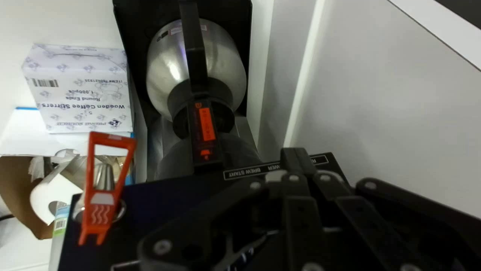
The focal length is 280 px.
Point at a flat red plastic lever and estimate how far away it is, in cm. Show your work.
Pixel: (99, 214)
Edges: (102, 243), (113, 135)
Apparent span = √((113 − 102)² + (243 − 135)²) = 109 px
Real span ≈ 6.6 cm
Distance = focal length × real span ÷ apparent span = 280 × 6.6 ÷ 109 = 17.0 cm
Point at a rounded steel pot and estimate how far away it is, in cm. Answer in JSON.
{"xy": [163, 67], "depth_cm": 42.4}
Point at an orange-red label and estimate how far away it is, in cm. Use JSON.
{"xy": [206, 124], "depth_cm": 25.8}
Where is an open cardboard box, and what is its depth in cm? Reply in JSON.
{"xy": [22, 203], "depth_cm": 61.9}
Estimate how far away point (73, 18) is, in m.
0.437
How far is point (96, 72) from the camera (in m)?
0.444
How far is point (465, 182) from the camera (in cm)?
19.8
